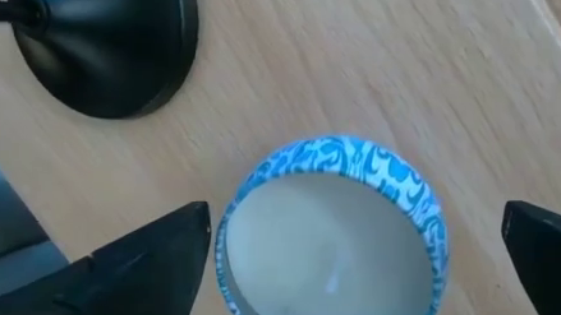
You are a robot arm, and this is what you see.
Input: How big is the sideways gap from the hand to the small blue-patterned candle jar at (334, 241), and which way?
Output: Left 0.9 centimeters
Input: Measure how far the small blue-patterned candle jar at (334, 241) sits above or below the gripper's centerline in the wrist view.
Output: Down 0.3 centimeters
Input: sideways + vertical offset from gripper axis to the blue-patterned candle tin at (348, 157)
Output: Left 0.6 centimeters / up 2.1 centimeters
